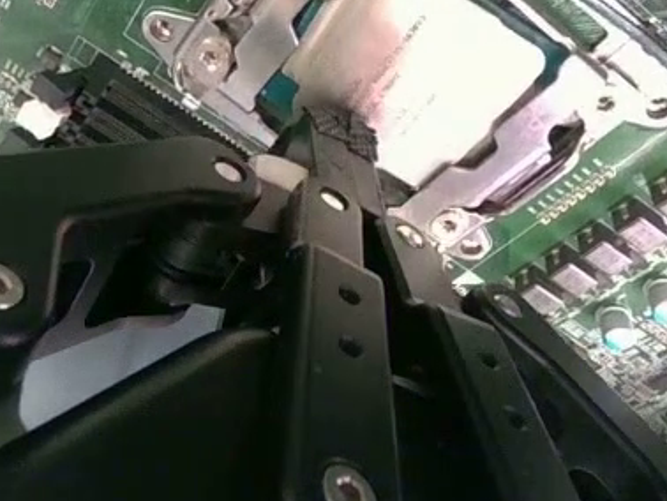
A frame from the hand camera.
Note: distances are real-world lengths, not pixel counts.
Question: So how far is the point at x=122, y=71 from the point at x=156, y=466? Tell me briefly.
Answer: Approximately 12 centimeters.

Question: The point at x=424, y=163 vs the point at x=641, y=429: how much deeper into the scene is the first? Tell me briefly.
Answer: 5 centimeters farther.

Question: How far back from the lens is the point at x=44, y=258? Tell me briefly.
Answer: The camera is 7 centimeters from the point at x=44, y=258.

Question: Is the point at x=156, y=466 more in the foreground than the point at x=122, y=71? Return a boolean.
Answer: True

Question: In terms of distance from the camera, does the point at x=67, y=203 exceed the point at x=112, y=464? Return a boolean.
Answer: True

